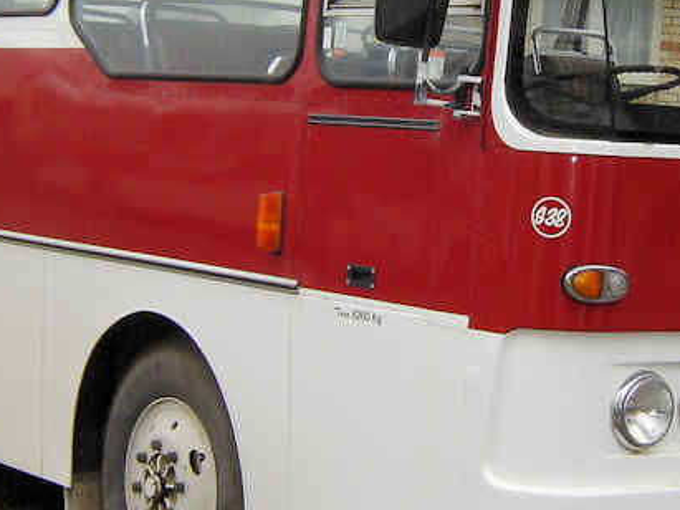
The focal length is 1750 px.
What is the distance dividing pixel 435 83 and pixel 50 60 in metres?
2.36

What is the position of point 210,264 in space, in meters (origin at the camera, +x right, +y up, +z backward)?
(-0.44, -0.03, -5.90)

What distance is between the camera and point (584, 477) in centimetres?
480

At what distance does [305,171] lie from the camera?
18.1ft

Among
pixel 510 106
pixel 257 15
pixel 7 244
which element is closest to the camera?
pixel 510 106

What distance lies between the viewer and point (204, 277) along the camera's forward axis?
5949mm

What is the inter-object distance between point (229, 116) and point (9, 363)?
179 centimetres

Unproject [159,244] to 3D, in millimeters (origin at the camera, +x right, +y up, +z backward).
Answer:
(-634, 38, -6151)

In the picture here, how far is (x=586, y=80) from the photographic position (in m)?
4.86

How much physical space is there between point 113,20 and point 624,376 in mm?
2656

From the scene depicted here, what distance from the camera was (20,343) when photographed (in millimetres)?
6989

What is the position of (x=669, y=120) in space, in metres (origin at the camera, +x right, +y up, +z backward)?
(0.93, 0.38, -4.94)

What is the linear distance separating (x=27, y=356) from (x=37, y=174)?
28.5 inches

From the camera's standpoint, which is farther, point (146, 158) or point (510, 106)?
point (146, 158)

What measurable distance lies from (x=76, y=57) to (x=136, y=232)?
0.83m

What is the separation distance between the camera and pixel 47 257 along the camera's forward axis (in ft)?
22.3

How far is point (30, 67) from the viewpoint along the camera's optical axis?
6.94 metres

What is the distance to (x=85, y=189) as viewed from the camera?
6.56m

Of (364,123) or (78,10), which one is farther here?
(78,10)

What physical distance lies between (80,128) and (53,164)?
25 centimetres

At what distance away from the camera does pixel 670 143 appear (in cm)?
490

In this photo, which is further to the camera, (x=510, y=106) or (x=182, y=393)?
(x=182, y=393)

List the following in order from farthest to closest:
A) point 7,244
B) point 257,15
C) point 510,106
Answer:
point 7,244 → point 257,15 → point 510,106
